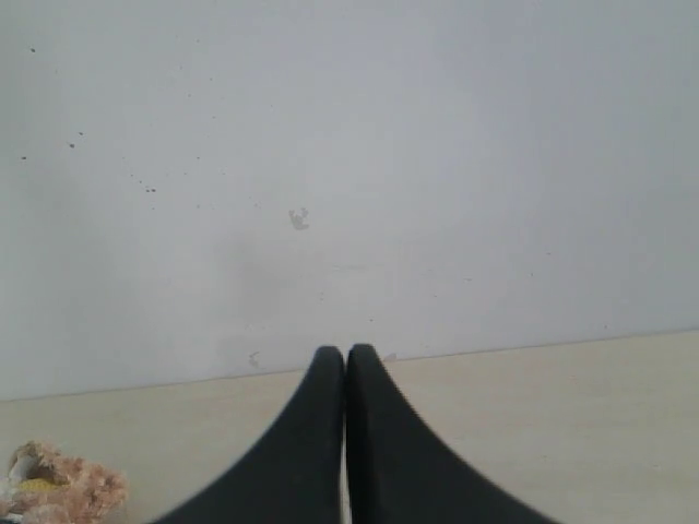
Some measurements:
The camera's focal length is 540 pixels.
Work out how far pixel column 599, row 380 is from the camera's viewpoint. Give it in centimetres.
About 61.9 cm

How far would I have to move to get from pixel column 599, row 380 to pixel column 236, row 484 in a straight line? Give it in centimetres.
About 64.2 cm

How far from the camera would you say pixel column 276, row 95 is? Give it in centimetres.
About 67.7 cm

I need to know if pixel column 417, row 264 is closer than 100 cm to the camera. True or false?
True

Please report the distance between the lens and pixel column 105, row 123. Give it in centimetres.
About 73.7 cm

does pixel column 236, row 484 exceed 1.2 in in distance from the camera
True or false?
True

